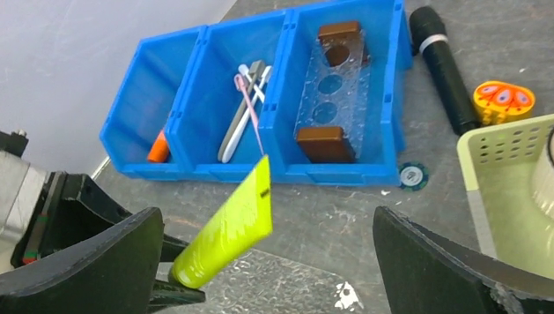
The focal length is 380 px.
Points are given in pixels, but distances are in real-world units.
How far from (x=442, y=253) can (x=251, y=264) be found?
44.4 cm

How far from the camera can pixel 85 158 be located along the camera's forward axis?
0.794 m

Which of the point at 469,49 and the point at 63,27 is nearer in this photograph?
the point at 469,49

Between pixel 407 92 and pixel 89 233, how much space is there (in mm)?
448

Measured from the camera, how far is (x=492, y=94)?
0.455 metres

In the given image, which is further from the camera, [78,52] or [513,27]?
[78,52]

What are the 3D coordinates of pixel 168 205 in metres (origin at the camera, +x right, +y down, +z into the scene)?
(-0.180, 0.081, 0.625)

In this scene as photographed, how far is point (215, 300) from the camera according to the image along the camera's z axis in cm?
51.0

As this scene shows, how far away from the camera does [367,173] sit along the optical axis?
44.7cm

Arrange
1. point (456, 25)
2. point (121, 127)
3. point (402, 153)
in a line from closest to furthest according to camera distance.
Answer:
point (402, 153), point (456, 25), point (121, 127)

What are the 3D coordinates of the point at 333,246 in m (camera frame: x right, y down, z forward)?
(0.071, 0.114, 0.480)

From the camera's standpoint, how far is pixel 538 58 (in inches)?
19.13

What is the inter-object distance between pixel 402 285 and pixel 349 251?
0.366 meters

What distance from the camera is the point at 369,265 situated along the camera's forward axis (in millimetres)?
451

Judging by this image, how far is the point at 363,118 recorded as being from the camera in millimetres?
502

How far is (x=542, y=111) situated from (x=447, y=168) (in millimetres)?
125

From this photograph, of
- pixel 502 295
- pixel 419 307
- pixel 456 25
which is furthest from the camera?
pixel 456 25

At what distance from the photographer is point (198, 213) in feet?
1.944

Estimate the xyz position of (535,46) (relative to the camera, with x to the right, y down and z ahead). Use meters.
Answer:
(0.332, -0.142, 0.496)

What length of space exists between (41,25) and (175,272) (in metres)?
0.582

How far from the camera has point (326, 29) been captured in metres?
0.546

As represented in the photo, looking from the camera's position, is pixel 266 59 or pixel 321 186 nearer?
pixel 321 186

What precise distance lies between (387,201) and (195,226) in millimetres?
288
